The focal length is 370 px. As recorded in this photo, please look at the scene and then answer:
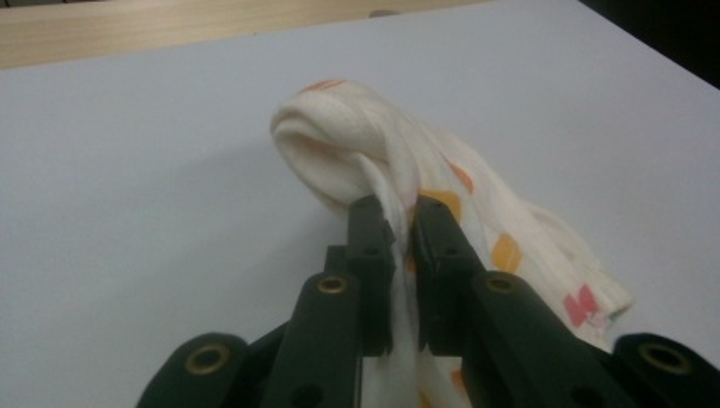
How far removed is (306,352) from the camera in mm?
55

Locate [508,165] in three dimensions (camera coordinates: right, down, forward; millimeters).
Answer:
(93, -24, 232)

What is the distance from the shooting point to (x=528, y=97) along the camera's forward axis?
0.285 metres

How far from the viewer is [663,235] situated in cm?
22.5

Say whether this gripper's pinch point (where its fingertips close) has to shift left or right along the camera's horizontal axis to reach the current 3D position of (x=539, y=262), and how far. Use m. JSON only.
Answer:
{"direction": "right", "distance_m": 0.064}

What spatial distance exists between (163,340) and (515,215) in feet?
0.501

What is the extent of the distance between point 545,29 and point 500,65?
0.371 ft

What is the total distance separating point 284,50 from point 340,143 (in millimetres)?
189

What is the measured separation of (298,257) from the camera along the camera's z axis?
16.5 cm

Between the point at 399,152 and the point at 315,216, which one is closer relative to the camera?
the point at 399,152

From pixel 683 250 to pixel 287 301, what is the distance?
23.5cm

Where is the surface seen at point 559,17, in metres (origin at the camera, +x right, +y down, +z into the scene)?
(0.215, -0.201, 0.394)

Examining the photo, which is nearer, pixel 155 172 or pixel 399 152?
pixel 399 152

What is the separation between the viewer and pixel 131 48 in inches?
9.93

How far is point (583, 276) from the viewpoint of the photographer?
0.526 ft

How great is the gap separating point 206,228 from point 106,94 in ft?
0.337

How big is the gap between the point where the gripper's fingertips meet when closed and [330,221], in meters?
0.070

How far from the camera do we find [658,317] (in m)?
0.188

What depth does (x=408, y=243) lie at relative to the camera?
0.092 meters

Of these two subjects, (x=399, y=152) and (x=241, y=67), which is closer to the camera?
(x=399, y=152)

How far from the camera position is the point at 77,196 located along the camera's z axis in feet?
0.525

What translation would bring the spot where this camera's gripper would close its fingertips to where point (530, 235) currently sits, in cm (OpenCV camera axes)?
(6.5, 0.6, 4.8)

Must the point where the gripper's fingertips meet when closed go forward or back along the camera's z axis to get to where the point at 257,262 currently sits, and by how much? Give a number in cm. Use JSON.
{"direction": "forward", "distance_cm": 4.6}

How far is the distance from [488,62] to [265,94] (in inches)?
7.45

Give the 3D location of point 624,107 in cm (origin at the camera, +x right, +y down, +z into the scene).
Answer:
(22.2, -8.1, 30.8)

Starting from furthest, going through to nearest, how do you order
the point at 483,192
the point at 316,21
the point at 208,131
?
the point at 316,21
the point at 208,131
the point at 483,192

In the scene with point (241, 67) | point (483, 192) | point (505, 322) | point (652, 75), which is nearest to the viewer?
point (505, 322)
